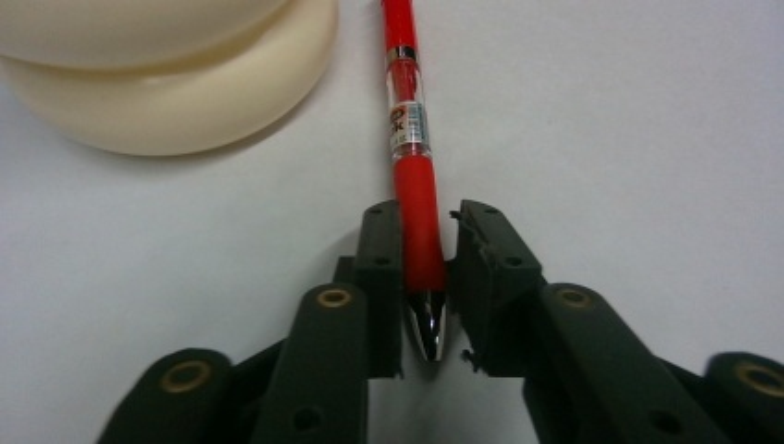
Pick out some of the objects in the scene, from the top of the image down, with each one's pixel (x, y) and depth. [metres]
cream plastic round object: [76, 34], 0.081 m
cream plastic round object: [220, 97], 0.106 m

